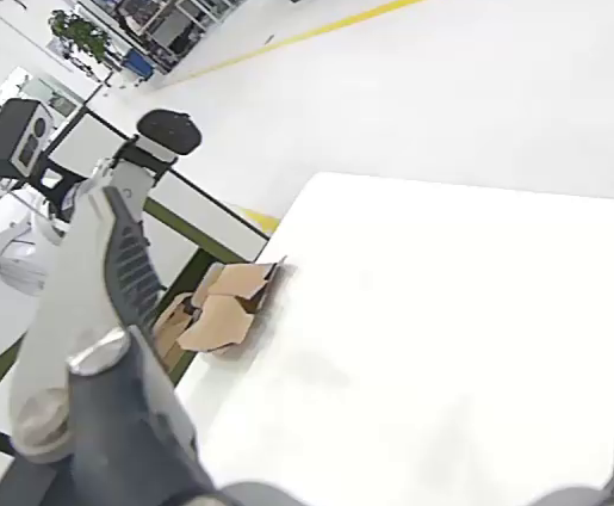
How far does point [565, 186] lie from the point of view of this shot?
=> 134.3cm
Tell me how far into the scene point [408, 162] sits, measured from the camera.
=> 202.0cm
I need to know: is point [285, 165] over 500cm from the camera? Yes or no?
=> no
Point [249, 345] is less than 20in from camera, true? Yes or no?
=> no
